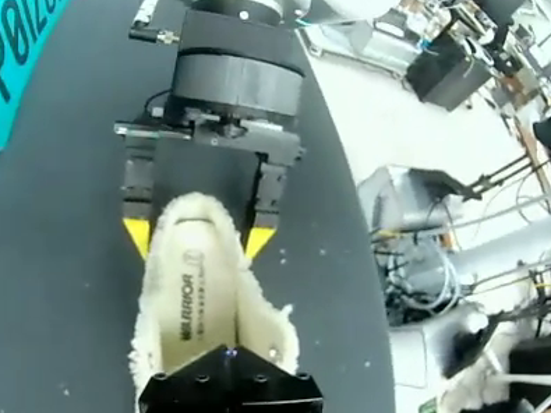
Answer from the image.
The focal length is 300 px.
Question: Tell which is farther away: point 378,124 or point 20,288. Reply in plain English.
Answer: Point 378,124 is farther.

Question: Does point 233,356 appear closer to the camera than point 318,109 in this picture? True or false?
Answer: true

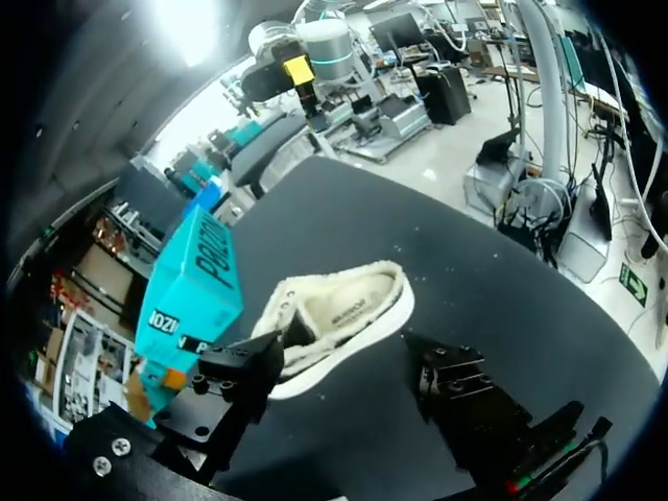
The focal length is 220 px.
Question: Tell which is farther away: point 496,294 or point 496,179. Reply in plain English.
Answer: Point 496,179 is farther.

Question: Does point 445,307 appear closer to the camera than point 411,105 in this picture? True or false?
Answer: true

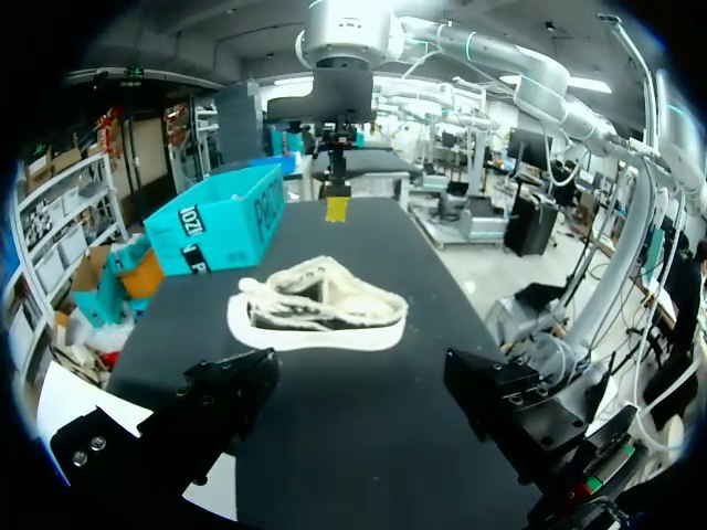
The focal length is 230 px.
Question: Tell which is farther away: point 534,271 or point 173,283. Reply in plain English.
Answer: Point 534,271 is farther.

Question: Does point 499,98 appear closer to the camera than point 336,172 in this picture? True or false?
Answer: false

